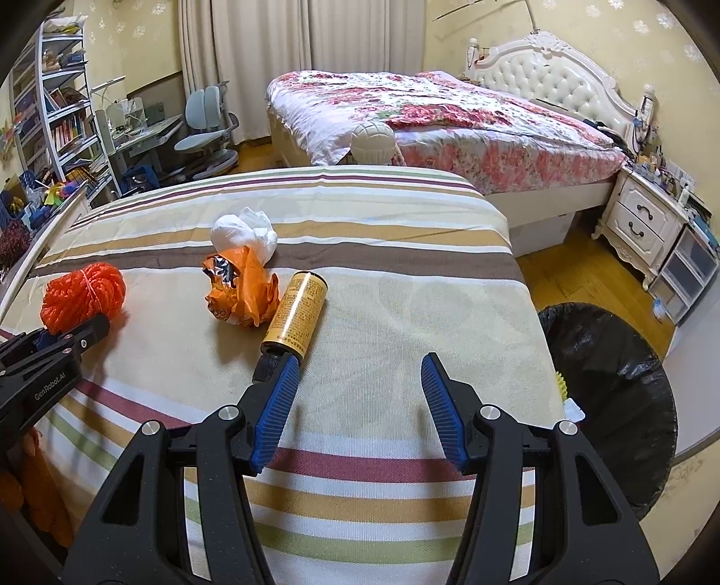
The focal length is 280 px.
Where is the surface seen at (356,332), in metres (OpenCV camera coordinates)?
(-0.003, 0.024, 0.161)

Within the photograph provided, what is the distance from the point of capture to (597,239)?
1303mm

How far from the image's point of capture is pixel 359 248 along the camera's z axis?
21.3 centimetres

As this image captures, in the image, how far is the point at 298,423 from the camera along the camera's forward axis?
4.85 inches

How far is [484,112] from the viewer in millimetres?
717

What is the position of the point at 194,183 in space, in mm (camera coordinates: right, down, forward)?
(-250, -160, 340)

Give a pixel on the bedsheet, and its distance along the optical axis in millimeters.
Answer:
[405,315], 169 millimeters

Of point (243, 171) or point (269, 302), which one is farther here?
point (243, 171)

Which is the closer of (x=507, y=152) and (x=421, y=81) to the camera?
(x=507, y=152)

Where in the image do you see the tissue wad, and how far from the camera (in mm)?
[245, 234], 178 mm

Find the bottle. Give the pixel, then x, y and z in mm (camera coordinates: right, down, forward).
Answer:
(295, 317), at (-35, 15, 143)

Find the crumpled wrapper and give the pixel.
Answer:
[241, 293]

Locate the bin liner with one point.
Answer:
[617, 396]

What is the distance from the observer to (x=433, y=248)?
0.704 feet

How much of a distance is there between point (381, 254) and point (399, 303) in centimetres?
4.9

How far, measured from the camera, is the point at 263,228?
19.2 centimetres

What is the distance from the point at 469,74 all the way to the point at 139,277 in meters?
3.13

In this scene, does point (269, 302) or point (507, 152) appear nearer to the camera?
point (269, 302)

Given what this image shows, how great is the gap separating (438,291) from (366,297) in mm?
49

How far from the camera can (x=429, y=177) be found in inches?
12.41

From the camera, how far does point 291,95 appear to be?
3.235ft
